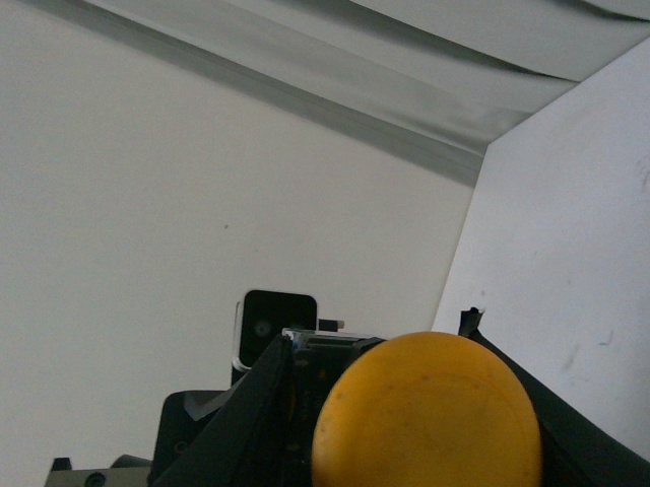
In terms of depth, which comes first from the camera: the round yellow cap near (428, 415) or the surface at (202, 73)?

the round yellow cap near (428, 415)

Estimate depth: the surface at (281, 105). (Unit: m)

0.743 m

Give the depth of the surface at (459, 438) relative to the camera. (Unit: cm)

6.4 cm

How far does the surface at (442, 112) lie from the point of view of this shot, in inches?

28.1 in

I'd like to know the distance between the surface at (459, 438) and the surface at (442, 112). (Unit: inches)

28.7 in

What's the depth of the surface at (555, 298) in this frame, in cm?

46.6 cm

